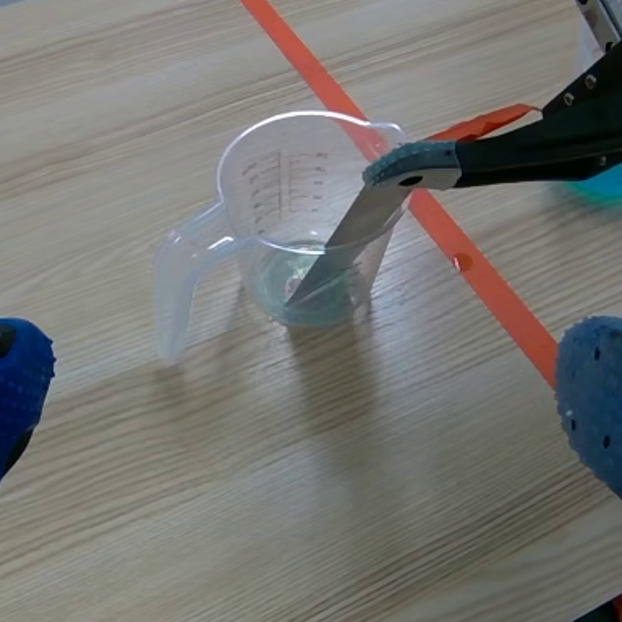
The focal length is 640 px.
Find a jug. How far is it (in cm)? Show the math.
Pixel: (290, 169)
Endpoints: (253, 126), (301, 324)
Size in pixels = sqrt((301 - 253)^2 + (324 - 126)^2) = 204 px
Real size: about 10.9 cm
Depth = focal length * real size / size in pixels = 640 * 10.9 / 204 = 34.2 cm
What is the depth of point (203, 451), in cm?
32.5
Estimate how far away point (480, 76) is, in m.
0.475
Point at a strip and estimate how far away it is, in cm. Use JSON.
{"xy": [538, 345], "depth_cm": 34.8}
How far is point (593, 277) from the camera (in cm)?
37.1
